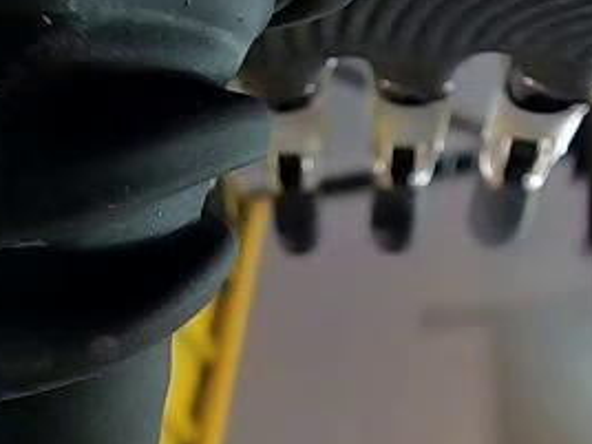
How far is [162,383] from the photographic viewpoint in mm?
71

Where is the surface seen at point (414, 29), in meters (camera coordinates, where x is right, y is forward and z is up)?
(0.018, 0.105, 0.028)

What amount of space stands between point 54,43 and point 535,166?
14.3 centimetres

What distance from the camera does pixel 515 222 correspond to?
0.619 ft

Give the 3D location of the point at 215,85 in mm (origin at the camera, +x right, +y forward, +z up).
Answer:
(-8, 67, 13)

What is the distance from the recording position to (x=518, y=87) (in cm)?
14.3

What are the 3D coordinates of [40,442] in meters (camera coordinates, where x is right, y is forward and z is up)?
(-0.024, 0.062, -0.021)

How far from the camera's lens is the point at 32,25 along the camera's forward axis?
49mm

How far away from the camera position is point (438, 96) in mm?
152

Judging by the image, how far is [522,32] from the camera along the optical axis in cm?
10.8

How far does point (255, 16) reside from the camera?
0.068m

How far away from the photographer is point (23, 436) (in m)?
0.060

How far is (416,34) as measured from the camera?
10.7cm

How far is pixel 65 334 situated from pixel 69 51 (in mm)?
22

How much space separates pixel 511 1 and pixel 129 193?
7.0 cm
